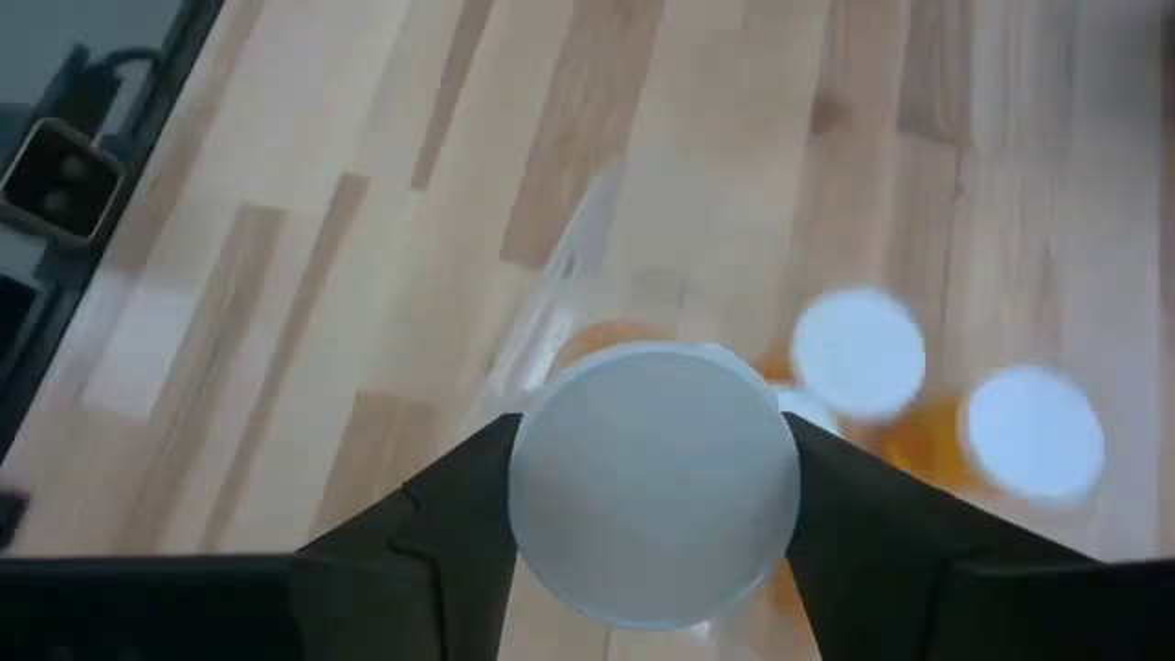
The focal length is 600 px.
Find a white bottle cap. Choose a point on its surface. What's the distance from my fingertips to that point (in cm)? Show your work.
Where the fingertips would meet: pixel (646, 435), depth ~ 10.9 cm
White bottle cap: pixel (1034, 439), depth ~ 19.3 cm
Forward = object depth - fingertip depth = 19.3 - 10.9 = 8.4 cm
Right of the fingertips ~ 13.5 cm
Down from the fingertips ~ 1.6 cm
Distance = sqrt(forward**2 + right**2 + down**2) = sqrt(8.4**2 + 13.5**2 + 1.6**2) = 16.0 cm
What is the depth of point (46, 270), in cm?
27.8
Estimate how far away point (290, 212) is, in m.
0.29
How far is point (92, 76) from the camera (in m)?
0.29
